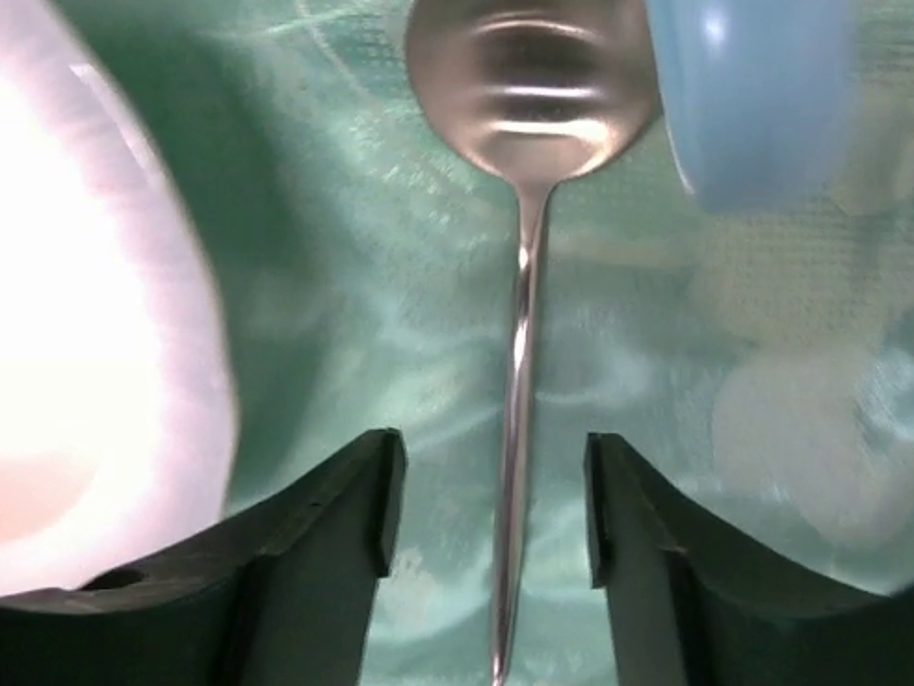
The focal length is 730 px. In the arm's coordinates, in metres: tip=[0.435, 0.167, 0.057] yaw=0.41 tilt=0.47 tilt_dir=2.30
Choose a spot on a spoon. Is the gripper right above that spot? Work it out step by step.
Spoon: at (526, 43)
Going straight down, the gripper lands at: (518, 378)
Offset right in the image ~ 0.004 m
Offset up in the image ~ 0.076 m
Image right, in the arm's axes = (cos(yaw), sin(yaw)) = (cos(0.41), sin(0.41)) = (0.917, 0.399)
Image up, in the arm's axes = (-sin(yaw), cos(yaw)) = (-0.399, 0.917)
Move = offset right * image right + offset up * image up = 0.004 * (0.917, 0.399) + 0.076 * (-0.399, 0.917) = (-0.027, 0.071) m
Target = tip + move = (0.435, 0.167) + (-0.027, 0.071) = (0.408, 0.238) m
Distance to move = sqrt((-0.027)**2 + 0.071**2) = 0.076 m
Lined up (within 0.02 m)? 0.076 >= 0.02, so no
